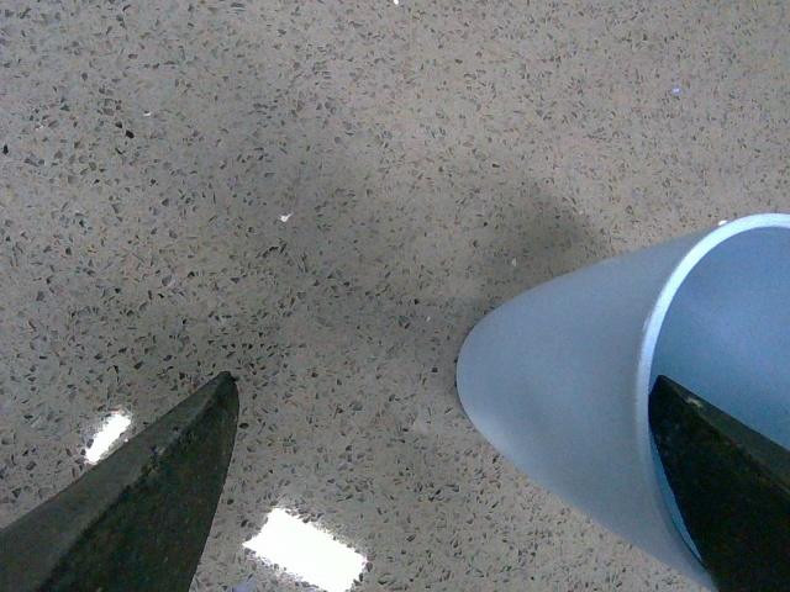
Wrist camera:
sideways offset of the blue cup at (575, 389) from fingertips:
right: 3 cm
